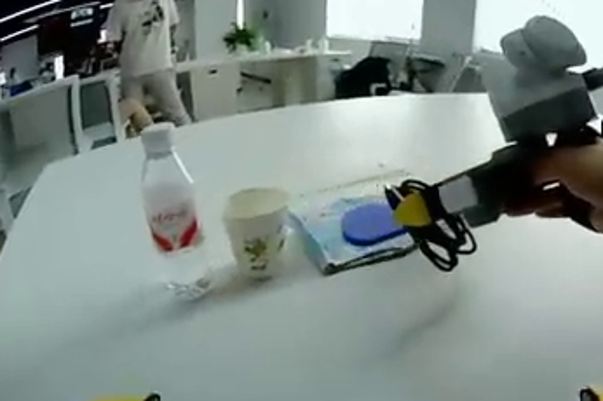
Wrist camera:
Shifting the paper cup which way, left or right in the camera view, would widen the horizontal gap between it and the bottle at pixel [166, 180]? Answer: Right
If the paper cup were pushed sideways until it fit snugly against the bottle at pixel [166, 180], which way would it travel in the photo, left or right? Answer: Left
